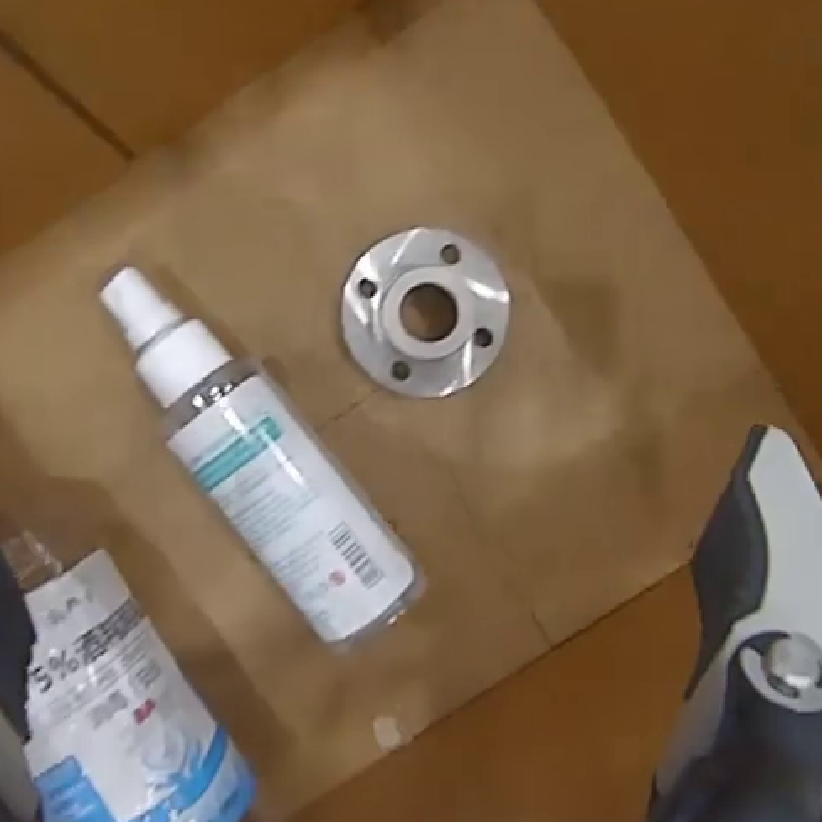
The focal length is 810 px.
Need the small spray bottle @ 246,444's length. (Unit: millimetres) 139 mm.
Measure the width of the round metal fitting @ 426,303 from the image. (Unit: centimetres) 5.4 cm.
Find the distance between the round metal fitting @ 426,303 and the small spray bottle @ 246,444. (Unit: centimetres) 7.6 cm.
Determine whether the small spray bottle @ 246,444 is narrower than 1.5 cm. No.
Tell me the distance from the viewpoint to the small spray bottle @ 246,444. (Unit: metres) 0.240 m.
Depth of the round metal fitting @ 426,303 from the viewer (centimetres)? 26.6 cm.
